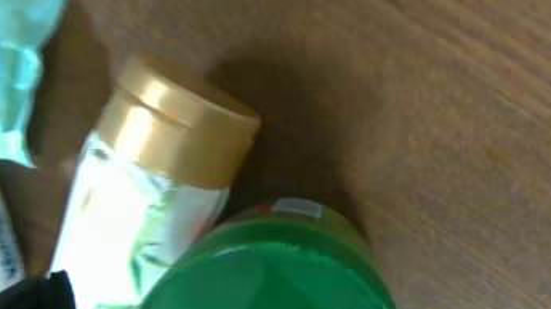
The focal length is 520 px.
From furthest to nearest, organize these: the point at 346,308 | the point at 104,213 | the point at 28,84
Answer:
the point at 28,84
the point at 104,213
the point at 346,308

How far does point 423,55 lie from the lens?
0.636 feet

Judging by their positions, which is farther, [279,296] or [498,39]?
[498,39]

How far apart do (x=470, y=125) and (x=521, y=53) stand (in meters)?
0.034

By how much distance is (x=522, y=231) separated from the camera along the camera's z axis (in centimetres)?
19.2

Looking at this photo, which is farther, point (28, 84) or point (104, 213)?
point (28, 84)

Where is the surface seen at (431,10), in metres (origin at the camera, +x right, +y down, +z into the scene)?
(0.060, -0.055, 0.193)

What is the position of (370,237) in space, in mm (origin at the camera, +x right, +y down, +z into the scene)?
(36, 31, 197)

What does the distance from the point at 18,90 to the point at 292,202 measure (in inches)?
4.09

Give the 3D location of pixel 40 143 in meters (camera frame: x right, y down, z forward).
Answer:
(-0.091, -0.005, 0.207)

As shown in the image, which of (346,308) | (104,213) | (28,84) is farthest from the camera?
(28,84)

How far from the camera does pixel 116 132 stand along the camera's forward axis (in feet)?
0.516

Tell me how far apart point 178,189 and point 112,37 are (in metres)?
0.082

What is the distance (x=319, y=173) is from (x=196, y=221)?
55 mm

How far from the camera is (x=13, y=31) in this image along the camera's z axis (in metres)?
0.188

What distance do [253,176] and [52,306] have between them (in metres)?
0.111

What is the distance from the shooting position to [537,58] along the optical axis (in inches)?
7.48

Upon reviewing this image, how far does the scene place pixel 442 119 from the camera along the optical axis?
0.635 ft

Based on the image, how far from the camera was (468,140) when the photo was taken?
0.193m

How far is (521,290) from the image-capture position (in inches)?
7.57

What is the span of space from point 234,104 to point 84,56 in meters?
0.069

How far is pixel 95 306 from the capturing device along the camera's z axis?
15.8cm
